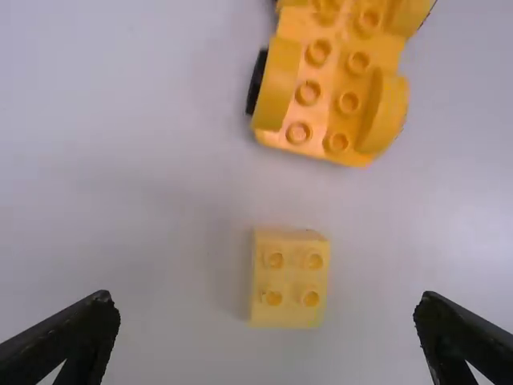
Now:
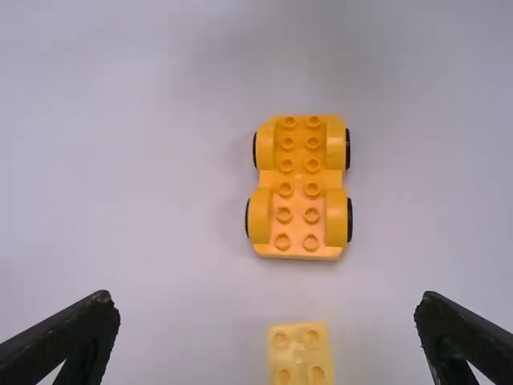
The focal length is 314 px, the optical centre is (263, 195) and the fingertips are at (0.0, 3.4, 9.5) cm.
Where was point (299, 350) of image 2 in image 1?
[297, 272]
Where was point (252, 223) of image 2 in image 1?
[265, 99]
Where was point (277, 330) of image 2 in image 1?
[274, 247]
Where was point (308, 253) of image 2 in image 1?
[328, 155]
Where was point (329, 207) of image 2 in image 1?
[381, 101]
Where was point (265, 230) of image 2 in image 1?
[282, 114]
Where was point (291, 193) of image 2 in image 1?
[326, 61]
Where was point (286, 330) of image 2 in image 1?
[284, 249]
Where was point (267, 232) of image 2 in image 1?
[284, 117]
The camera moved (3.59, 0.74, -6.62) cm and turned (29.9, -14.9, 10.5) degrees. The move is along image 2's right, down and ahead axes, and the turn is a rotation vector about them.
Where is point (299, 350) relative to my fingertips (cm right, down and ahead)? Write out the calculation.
Match in image 1: (297, 272)
Lens distortion: small
Without the rotation = (297, 272) rotated by (-29.9, 14.9, -10.5) degrees = (454, 492)
Parallax in x = 454 - 299 = 155 px
Pixels from centre = 454 - 263 = 191 px
Depth = (focal length × move right - pixels from centre × move ahead) / parallax = (314 × 3.59 - 191 × (-6.62)) / 155 = (1127.26 - (-1264.42)) / 155 = 2391.68 / 155 = 15.4 cm
Right of the camera = (x - centre x) × depth / focal length = (299 - 263) × 15.4 / 314 = 1.8 cm
Down from the camera = (y - centre y) × depth / focal length = (350 - 195) × 15.4 / 314 = 7.6 cm
Offset = (right, down, depth) - fingertips = (1.8, 7.6, 15.4) - (0.0, 3.4, 9.5) = (1.8, 4.2, 5.9) cm
Between the fingers? no
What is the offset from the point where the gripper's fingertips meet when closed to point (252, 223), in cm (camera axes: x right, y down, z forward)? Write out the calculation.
Match in image 1: (265, 99)
Lens distortion: small
Without the rotation = (265, 99) rotated by (-29.9, 14.9, -10.5) degrees = (347, 260)
Parallax in x = 347 - 252 = 95 px
Pixels from centre = 347 - 263 = 84 px
Depth = (focal length × move right - pixels from centre × move ahead) / parallax = (314 × 3.59 - 84 × (-6.62)) / 95 = (1127.26 - (-556.08)) / 95 = 1683.34 / 95 = 17.7 cm
Right of the camera = (x - centre x) × depth / focal length = (252 - 263) × 17.7 / 314 = -0.6 cm
Down from the camera = (y - centre y) × depth / focal length = (223 - 195) × 17.7 / 314 = 1.6 cm
Offset = (right, down, depth) - fingertips = (-0.6, 1.6, 17.7) - (0.0, 3.4, 9.5) = (-0.6, -1.8, 8.2) cm
Between the fingers? no
